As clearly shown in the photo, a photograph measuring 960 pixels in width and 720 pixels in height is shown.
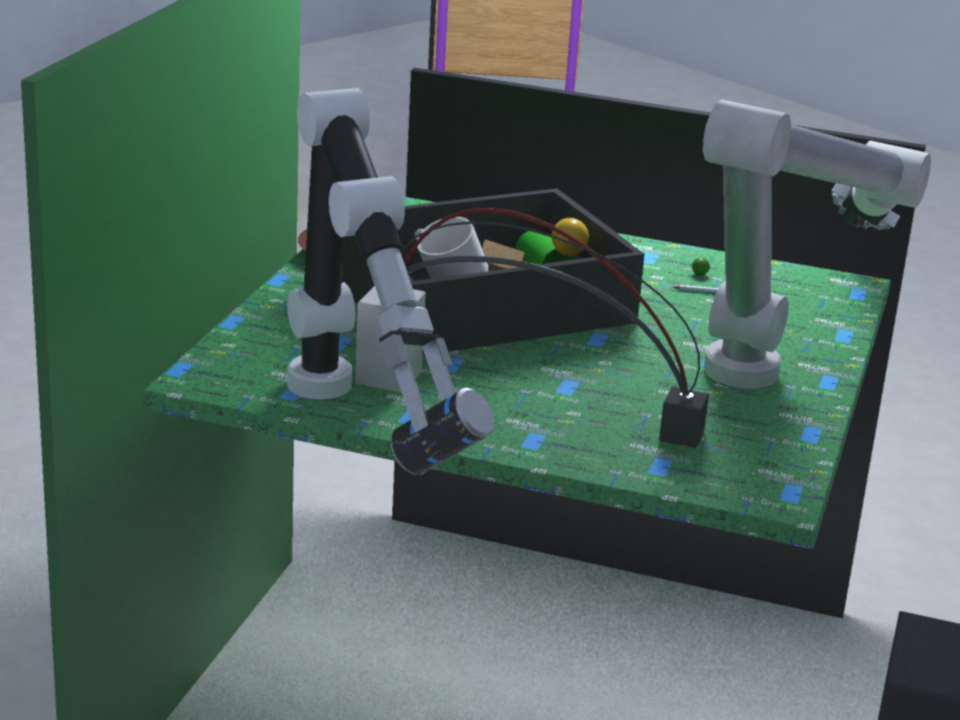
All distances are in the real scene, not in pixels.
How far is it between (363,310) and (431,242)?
272 mm

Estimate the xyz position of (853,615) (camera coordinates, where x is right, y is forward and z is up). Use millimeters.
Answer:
(767, 3687, -525)

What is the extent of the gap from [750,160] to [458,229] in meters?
0.547

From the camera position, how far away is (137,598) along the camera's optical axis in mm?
3030

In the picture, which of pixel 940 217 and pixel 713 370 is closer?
pixel 713 370

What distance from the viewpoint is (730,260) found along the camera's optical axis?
2581mm

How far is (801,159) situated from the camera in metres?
2.521

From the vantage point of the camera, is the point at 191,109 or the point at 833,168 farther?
the point at 191,109

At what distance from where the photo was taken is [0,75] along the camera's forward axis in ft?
20.457

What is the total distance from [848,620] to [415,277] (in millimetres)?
1293

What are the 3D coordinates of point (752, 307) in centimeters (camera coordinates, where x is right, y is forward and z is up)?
(39.8, 262.4, 7.7)

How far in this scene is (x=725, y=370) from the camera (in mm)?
2668

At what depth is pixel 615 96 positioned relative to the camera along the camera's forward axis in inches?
266.54

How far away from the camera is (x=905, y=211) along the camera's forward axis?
3.289 meters

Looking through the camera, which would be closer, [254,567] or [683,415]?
[683,415]

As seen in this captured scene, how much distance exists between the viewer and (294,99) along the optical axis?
3.290 meters

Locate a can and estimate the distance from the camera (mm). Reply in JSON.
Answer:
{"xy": [443, 432], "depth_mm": 2176}

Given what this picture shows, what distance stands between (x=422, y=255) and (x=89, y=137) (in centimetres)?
52.6
